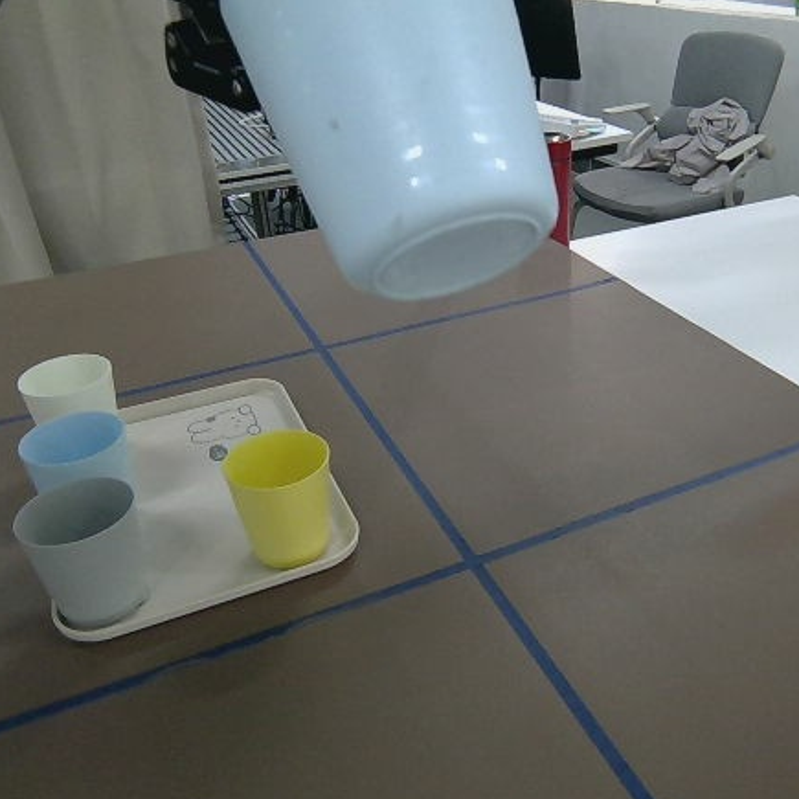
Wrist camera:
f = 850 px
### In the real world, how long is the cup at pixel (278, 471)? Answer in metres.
roughly 0.101 m

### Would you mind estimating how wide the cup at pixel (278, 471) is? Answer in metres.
roughly 0.067 m

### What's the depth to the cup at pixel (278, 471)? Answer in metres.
roughly 0.646 m

